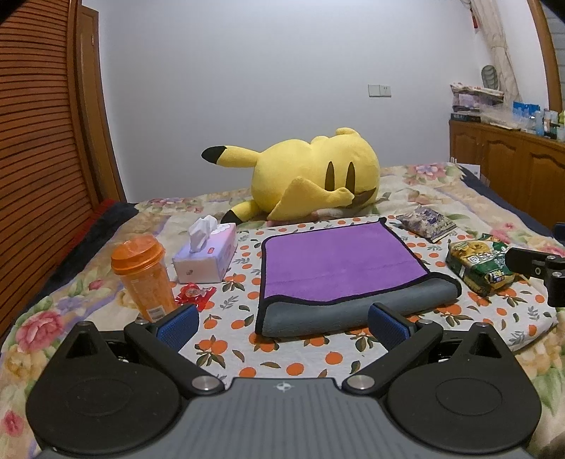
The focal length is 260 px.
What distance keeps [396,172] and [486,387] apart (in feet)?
3.65

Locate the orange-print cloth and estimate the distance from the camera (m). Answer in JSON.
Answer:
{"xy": [300, 360], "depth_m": 0.296}

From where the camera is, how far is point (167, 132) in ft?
5.26

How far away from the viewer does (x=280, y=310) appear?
1.115 feet

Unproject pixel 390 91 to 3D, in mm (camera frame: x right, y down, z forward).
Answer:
(737, -1073, 1509)

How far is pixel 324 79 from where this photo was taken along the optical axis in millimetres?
1487

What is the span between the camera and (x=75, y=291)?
447 millimetres

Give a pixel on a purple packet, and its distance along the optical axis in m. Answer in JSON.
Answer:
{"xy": [427, 219], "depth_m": 0.540}

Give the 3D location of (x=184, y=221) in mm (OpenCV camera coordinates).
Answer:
(-334, -77, 831)

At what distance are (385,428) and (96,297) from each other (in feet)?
1.94

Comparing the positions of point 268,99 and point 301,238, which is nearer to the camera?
point 301,238

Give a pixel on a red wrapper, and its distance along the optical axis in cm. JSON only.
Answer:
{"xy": [194, 295], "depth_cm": 41.5}

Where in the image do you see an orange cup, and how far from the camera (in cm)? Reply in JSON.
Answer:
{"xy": [141, 275], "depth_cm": 30.7}

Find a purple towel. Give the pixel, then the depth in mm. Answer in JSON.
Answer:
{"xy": [335, 261], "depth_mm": 484}

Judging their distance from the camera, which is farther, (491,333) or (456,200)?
(456,200)

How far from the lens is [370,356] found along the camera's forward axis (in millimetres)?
284

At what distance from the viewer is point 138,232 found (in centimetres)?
72.6

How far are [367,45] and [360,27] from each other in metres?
0.15

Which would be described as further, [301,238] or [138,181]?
[138,181]

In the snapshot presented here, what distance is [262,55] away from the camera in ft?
4.60

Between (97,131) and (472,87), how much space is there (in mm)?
2633

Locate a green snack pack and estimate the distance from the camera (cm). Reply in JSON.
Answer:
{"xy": [480, 268], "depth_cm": 33.6}

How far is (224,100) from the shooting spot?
1534 millimetres
